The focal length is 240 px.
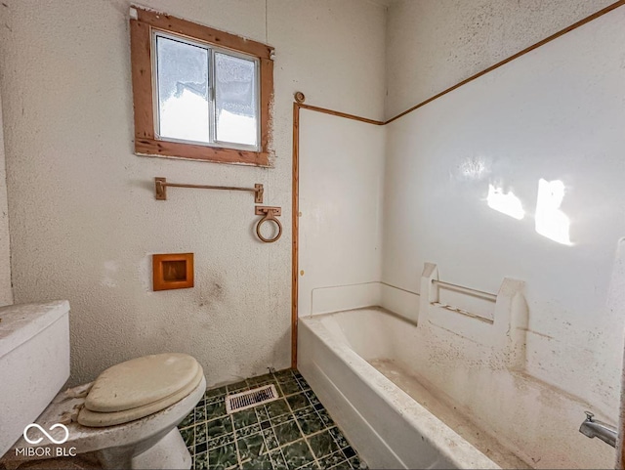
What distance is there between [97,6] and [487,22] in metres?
2.14

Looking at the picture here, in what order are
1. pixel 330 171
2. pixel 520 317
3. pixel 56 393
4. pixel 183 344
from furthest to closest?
1. pixel 330 171
2. pixel 183 344
3. pixel 520 317
4. pixel 56 393

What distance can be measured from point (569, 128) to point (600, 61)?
0.26 meters

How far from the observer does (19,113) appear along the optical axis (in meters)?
1.16

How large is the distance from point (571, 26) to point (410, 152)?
952 mm

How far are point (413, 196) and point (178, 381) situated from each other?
72.6 inches

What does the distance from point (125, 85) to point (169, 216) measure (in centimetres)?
74

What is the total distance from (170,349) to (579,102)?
2463mm

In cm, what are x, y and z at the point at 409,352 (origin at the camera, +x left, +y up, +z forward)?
(-73, -88, 181)

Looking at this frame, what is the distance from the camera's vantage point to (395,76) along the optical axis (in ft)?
6.59

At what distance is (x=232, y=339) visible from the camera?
1.64m

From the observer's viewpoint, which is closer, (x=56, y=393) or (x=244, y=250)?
(x=56, y=393)

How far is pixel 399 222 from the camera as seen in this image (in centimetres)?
200

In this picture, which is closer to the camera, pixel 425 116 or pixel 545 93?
pixel 545 93

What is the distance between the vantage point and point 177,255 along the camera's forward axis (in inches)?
57.9

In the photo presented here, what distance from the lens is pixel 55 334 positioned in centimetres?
105

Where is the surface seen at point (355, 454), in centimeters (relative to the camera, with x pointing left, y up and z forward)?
(-21, -105, 116)

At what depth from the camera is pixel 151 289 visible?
1.43 metres

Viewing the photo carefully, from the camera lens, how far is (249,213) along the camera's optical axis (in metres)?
1.64

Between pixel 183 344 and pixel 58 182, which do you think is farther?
pixel 183 344

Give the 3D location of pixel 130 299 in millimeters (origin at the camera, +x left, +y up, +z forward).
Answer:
(1045, -370, 1390)

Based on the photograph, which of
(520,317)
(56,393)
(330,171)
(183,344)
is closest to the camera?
(56,393)

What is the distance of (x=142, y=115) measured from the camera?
53.2 inches
